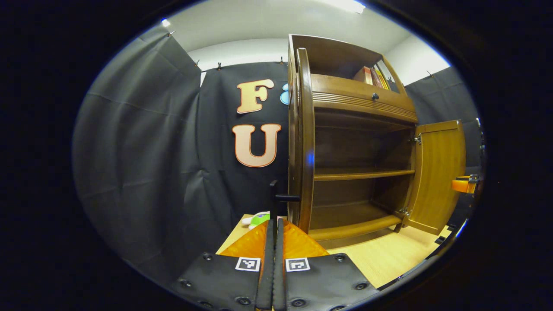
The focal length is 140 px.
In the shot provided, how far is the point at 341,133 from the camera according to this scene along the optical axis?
69.9 centimetres

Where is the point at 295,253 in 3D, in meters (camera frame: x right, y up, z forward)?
(0.013, -0.071, 0.069)

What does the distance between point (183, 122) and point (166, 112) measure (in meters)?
0.173

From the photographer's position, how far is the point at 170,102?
1.913 ft

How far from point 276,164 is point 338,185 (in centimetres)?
42.8

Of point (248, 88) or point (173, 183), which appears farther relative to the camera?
point (248, 88)

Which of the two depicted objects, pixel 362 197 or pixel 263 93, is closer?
pixel 362 197

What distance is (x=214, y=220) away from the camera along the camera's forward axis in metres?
0.877

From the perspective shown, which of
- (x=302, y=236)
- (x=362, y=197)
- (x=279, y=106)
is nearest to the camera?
(x=302, y=236)

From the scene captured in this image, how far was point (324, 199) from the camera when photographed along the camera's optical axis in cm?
73.9

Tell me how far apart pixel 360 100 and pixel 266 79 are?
2.697ft

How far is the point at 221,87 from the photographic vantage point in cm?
94.1

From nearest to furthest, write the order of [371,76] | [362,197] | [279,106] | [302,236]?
[302,236] → [371,76] → [362,197] → [279,106]

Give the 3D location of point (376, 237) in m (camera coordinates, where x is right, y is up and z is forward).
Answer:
(0.486, -0.435, 0.413)

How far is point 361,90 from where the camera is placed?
1.186ft

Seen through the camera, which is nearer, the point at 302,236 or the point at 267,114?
the point at 302,236

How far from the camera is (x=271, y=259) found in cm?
6.1

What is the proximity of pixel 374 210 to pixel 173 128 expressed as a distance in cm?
128.5

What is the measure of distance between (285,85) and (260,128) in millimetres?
436

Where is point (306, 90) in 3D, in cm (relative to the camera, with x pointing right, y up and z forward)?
(3.9, 9.6, 15.5)

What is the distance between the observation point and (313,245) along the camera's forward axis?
7.6 cm

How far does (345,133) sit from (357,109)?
0.362 metres

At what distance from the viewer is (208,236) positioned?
779mm
